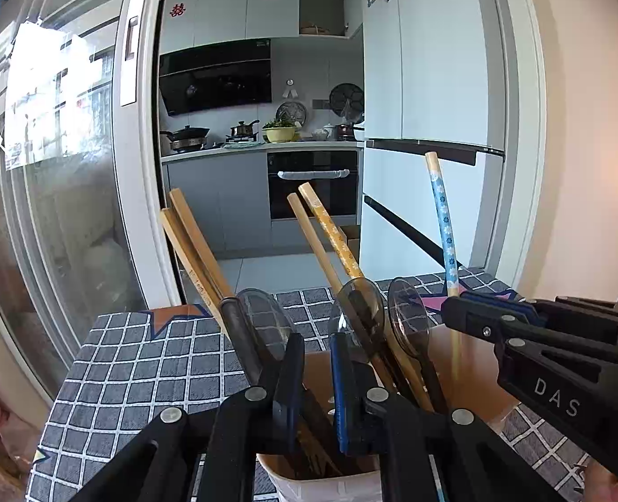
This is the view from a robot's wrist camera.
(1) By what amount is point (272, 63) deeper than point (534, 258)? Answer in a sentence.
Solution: My estimate is 1.43m.
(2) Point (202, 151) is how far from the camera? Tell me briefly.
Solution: 1.62m, roughly.
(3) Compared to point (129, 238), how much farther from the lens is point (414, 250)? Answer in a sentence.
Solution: Point (414, 250) is farther by 0.47m.
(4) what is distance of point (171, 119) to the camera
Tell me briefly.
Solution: Approximately 1.88m.
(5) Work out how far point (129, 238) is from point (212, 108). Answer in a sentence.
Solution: The distance is about 1.95m.
